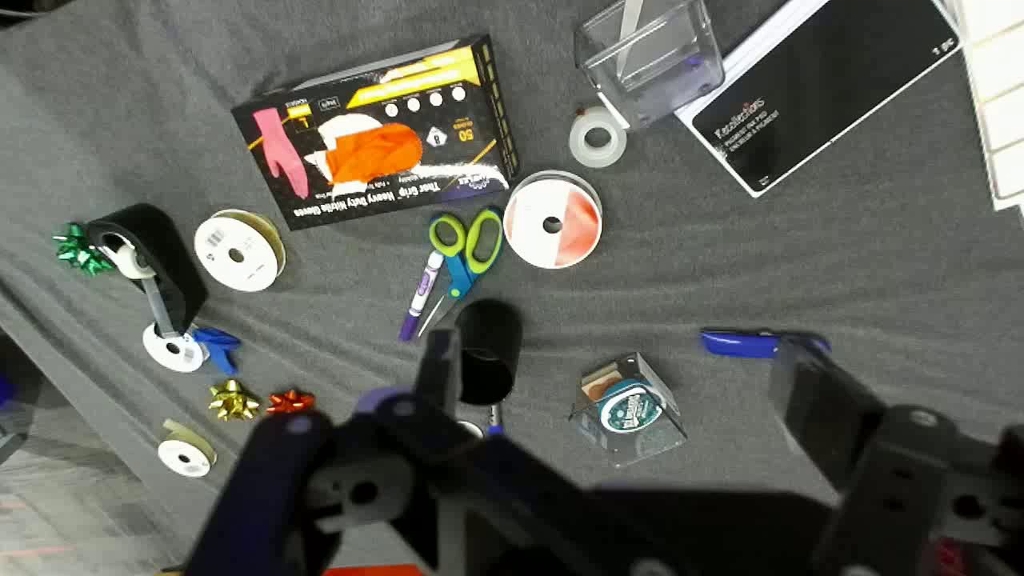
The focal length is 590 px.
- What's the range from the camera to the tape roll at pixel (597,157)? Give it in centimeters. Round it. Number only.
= 57
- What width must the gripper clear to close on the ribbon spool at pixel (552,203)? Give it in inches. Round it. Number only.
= 4
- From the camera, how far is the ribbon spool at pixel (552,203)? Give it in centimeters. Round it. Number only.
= 59
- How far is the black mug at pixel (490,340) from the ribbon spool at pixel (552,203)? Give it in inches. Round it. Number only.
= 6
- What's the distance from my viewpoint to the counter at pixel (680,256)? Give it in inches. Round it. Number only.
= 25
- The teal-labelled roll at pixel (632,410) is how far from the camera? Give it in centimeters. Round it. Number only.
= 69
